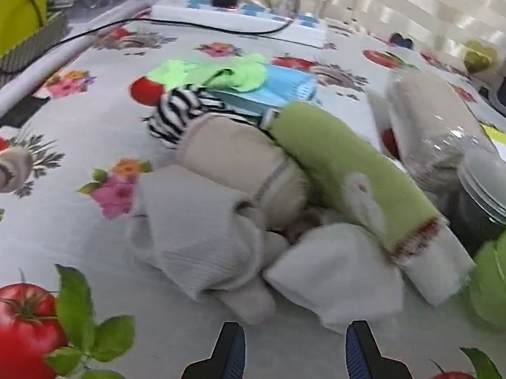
Question: what's the real distance the green cloth @ [358, 183] to the power strip @ [246, 19]
Report lengths in millimetres. Answer in a sentence.
Answer: A straight line from the green cloth @ [358, 183] to the power strip @ [246, 19] would be 384mm long.

Question: Ignore everything else; how wide is the white cloth @ [199, 230]? Report lengths in millimetres. Answer in a sentence.
Answer: To grasp the white cloth @ [199, 230], the gripper must open about 51mm.

Question: The power strip and the green cloth @ [358, 183]: which one is nearer to the camera? Answer in a sentence.
Answer: Comparing how far the power strip and the green cloth @ [358, 183] are from the camera, the nearer is the green cloth.

